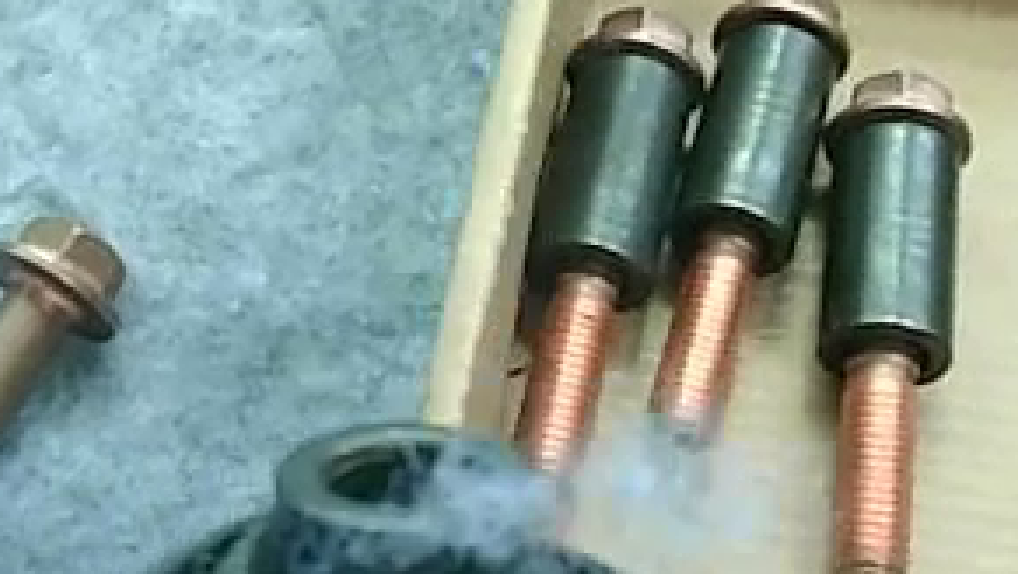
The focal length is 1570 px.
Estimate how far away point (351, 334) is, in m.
0.221
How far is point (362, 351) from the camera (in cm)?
22.0
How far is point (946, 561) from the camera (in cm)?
20.5
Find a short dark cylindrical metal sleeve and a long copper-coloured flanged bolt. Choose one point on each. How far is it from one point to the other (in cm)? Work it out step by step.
Short dark cylindrical metal sleeve: at (890, 204), depth ≈ 21.5 cm
Long copper-coloured flanged bolt: at (61, 274), depth ≈ 20.7 cm
Difference across the image ≈ 11.1 cm
Depth difference = 21.5 - 20.7 = 0.8 cm
Distance = √(difference across the image² + depth difference²) = √(11.1² + 0.8²) = 11.1 cm
